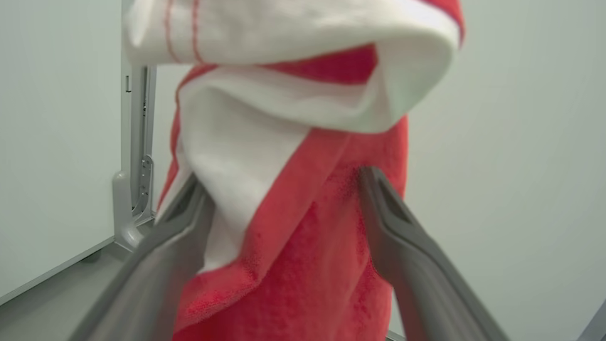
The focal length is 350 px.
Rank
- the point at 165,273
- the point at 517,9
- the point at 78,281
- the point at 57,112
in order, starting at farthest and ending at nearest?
the point at 78,281, the point at 57,112, the point at 517,9, the point at 165,273

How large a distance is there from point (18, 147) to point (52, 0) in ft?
0.83

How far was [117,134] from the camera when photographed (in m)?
0.74

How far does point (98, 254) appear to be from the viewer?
883 mm

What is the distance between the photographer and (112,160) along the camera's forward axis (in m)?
0.75

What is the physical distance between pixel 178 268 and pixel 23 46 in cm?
63.0

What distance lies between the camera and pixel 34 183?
593 millimetres

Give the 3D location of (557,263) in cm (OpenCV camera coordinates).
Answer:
(42.8, 15.7, 60.0)

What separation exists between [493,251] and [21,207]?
2.819 feet

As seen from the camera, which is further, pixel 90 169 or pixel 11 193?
pixel 90 169

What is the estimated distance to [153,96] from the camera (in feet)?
2.77

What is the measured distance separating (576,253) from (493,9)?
16.32 inches

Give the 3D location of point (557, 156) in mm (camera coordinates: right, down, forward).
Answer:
(398, -22, 561)

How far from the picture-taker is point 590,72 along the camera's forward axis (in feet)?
1.68

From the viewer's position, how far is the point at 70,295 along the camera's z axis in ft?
2.45

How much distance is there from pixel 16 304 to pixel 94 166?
352 millimetres

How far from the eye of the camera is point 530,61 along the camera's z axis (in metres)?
0.54

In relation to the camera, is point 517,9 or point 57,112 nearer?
point 517,9

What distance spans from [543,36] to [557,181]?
226 millimetres

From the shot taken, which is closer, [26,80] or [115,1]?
[26,80]

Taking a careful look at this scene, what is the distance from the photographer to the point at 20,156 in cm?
55.4

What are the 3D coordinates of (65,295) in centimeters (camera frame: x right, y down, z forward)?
(-54.8, 28.9, 74.2)

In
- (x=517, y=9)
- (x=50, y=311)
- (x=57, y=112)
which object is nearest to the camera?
(x=517, y=9)
